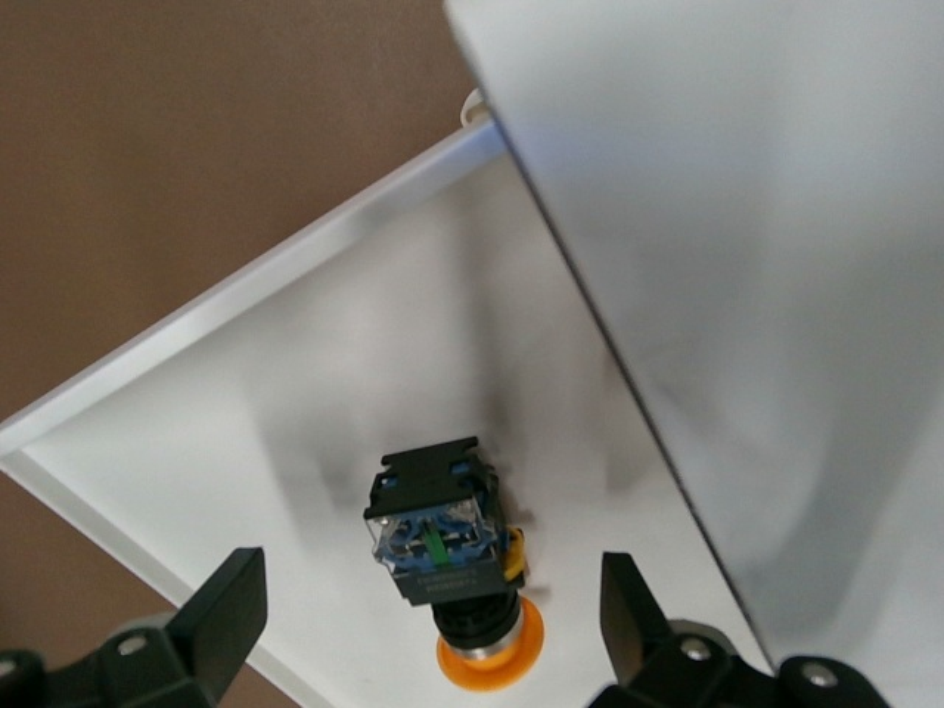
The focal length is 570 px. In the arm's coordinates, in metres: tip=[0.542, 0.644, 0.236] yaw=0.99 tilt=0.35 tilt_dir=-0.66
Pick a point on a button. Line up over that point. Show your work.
Button: at (443, 537)
Going straight down, the gripper lands at: (438, 558)
Gap right in the picture ≈ 0.002 m
Gap up in the picture ≈ 0.007 m
Picture right, in the arm's axes = (cos(yaw), sin(yaw)) = (cos(0.99), sin(0.99)) = (0.549, 0.836)
Picture up, in the arm's axes = (-sin(yaw), cos(yaw)) = (-0.836, 0.549)
Move = gap right * picture right + gap up * picture up = 0.002 * (0.549, 0.836) + 0.007 * (-0.836, 0.549) = (-0.005, 0.006) m
Target = tip + move = (0.542, 0.644) + (-0.005, 0.006) = (0.537, 0.650) m
Length of the move = sqrt((-0.005)^2 + 0.006^2) = 0.008 m
Lined up already (within 0.02 m)? 0.008 < 0.02, so yes
